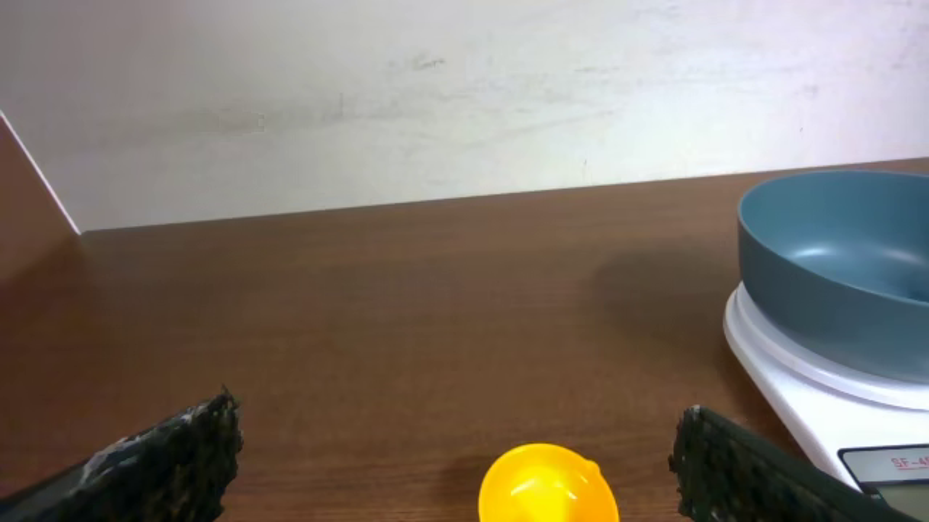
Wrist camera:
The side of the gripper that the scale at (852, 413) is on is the right.
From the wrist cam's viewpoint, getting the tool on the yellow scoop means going down.
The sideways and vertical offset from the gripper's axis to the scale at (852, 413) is 21.4 cm right and 11.6 cm down.
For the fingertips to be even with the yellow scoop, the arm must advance 9.1 cm.
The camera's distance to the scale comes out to 25.6 cm.
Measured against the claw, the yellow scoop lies right.
